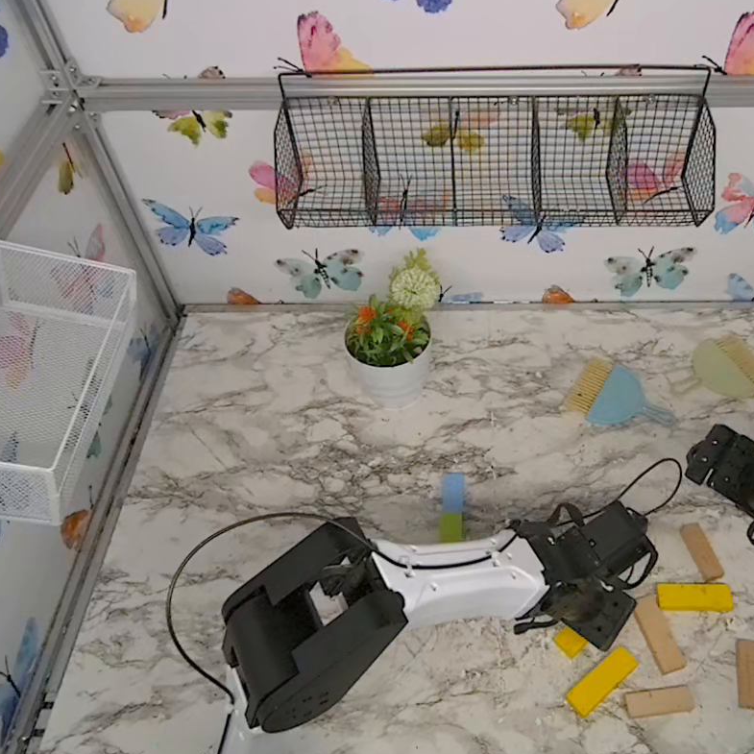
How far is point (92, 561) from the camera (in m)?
0.993
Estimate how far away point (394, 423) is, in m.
1.082
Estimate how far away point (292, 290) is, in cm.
124.9
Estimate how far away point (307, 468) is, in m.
1.036
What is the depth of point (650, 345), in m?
1.187
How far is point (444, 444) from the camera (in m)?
1.061
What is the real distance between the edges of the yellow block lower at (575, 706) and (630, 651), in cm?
9.1
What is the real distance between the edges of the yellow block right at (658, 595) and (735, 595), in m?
0.097
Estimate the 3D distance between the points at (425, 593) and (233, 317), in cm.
85.8
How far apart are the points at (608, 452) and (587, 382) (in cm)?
12.8
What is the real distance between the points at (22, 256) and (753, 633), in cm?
93.7
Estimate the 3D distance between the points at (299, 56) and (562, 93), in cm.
34.6
